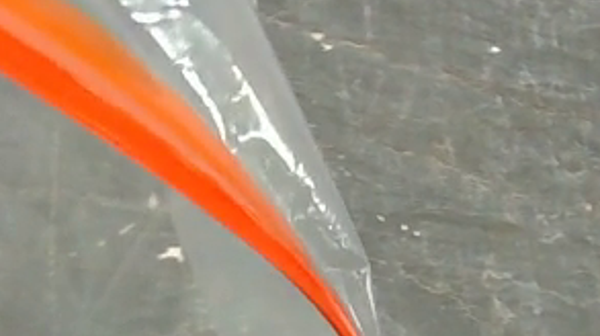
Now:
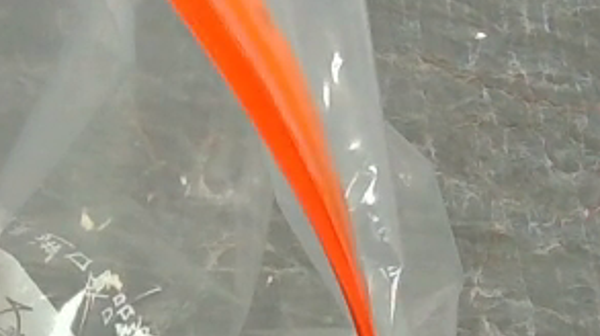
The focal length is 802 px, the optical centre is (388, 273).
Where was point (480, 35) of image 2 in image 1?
[494, 50]
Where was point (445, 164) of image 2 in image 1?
[462, 162]
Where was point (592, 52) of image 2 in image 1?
[596, 65]
